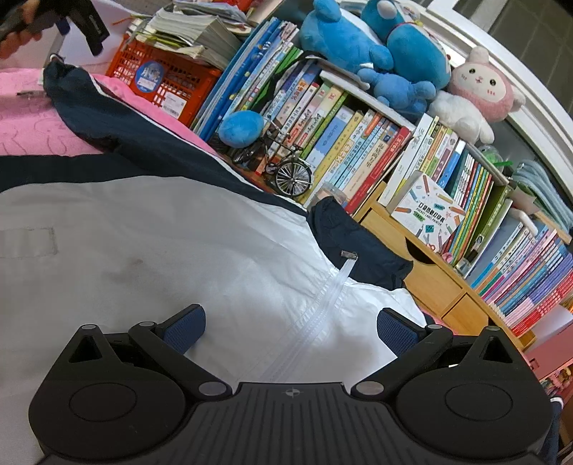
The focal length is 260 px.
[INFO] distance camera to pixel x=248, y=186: 35.7 cm
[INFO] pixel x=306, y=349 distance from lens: 17.0 cm
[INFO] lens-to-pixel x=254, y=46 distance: 39.1 cm
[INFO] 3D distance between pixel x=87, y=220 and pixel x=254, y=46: 44.5 cm
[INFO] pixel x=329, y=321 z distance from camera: 21.8 cm
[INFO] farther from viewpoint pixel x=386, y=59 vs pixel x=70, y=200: Pixel x=386, y=59
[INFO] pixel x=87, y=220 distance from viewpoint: 12.9 cm
